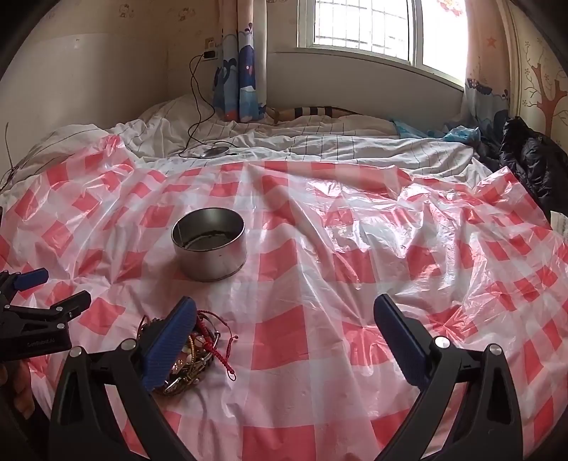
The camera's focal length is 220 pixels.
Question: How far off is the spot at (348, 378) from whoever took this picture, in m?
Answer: 0.134

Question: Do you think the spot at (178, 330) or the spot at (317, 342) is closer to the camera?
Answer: spot at (178, 330)

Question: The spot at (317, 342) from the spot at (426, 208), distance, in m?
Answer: 0.348

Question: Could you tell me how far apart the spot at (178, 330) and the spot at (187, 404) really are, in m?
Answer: 0.115

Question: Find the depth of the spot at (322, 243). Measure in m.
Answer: 0.289

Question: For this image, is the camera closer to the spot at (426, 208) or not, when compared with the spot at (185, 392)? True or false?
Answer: false

